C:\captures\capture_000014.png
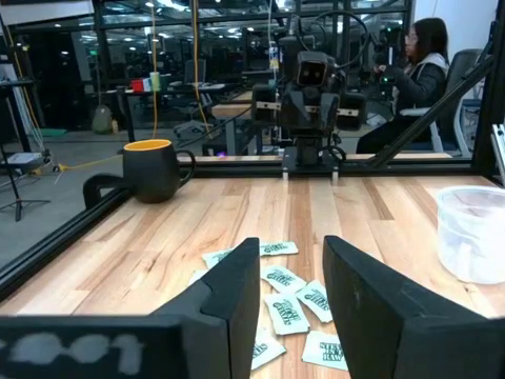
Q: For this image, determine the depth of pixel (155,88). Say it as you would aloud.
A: Three hundred forty-eight centimetres.
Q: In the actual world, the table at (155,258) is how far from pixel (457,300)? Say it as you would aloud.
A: Thirty-seven centimetres.
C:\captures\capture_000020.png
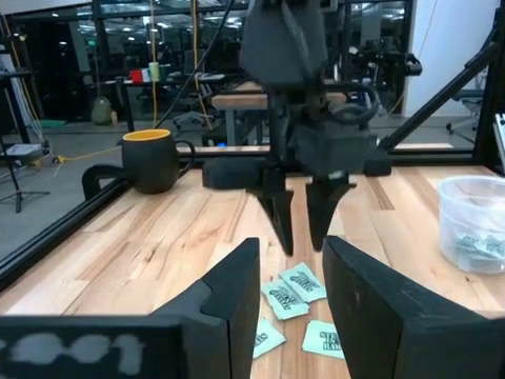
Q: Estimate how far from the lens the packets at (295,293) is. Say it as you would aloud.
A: Thirty-six centimetres.
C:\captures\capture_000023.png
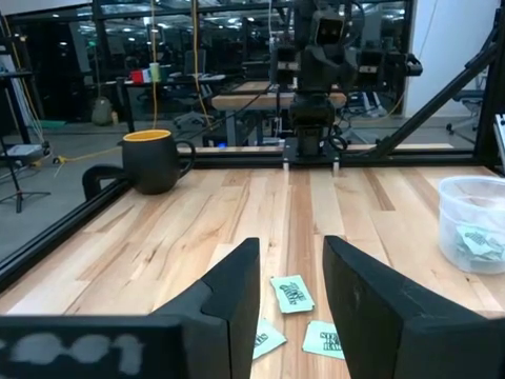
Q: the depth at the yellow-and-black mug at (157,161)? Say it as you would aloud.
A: Sixty-two centimetres.
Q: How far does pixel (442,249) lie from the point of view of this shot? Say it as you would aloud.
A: Forty-one centimetres.
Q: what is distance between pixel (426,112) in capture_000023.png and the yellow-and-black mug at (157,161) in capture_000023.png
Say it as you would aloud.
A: Fifty-five centimetres.
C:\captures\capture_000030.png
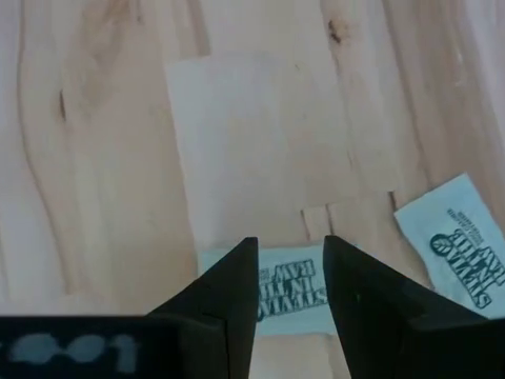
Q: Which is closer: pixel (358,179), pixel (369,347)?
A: Pixel (369,347).
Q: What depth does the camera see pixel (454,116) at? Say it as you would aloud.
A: Fourteen centimetres.
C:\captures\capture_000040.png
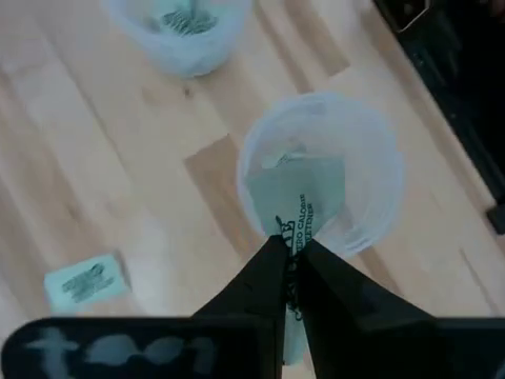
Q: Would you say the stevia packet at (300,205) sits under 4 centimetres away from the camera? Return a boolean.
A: False
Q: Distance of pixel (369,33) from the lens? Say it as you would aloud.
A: Thirty-two centimetres.
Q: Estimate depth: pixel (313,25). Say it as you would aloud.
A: Thirty-one centimetres.
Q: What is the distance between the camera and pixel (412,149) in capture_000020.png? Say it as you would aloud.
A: Seventy-eight centimetres.
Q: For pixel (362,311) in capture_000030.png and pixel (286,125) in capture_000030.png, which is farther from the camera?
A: Pixel (286,125) in capture_000030.png.
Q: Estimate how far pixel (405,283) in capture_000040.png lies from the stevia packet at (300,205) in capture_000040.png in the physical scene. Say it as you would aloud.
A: Twenty-five centimetres.
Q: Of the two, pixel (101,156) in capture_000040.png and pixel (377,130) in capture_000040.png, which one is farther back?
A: Pixel (101,156) in capture_000040.png.
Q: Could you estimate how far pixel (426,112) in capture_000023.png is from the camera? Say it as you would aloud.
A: Sixty-nine centimetres.
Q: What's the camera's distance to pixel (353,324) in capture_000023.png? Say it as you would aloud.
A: Eight centimetres.
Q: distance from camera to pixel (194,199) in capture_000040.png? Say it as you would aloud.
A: Twenty-nine centimetres.
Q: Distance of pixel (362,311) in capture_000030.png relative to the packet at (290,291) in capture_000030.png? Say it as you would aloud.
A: Six centimetres.
